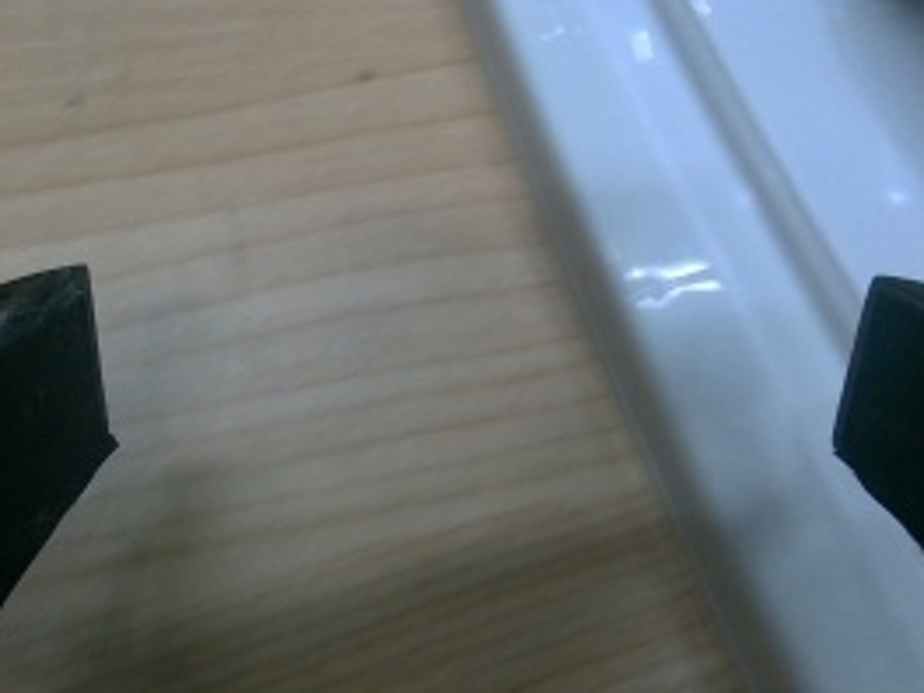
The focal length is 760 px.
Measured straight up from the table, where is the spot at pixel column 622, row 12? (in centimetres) 0.0 centimeters
